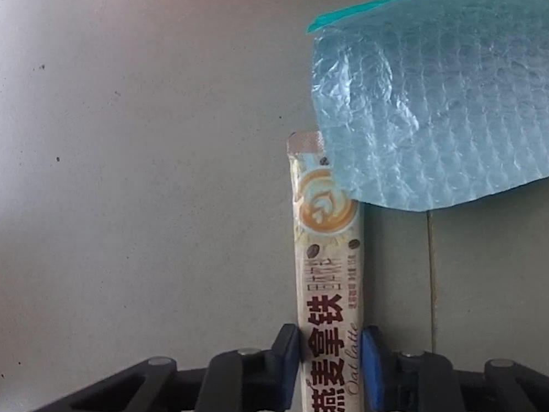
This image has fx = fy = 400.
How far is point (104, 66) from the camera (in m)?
0.152
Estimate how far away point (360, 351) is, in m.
0.137
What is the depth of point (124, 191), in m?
0.159
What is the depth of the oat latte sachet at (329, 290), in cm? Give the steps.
Real size: about 2.3 cm
Endpoints: (296, 292), (362, 289)
Apparent size = sqrt((362 - 296)^2 + (292 - 289)^2) = 66 px
Distance from the camera = focal length * real size / apparent size = 400 * 2.3 / 66 = 13.9 cm
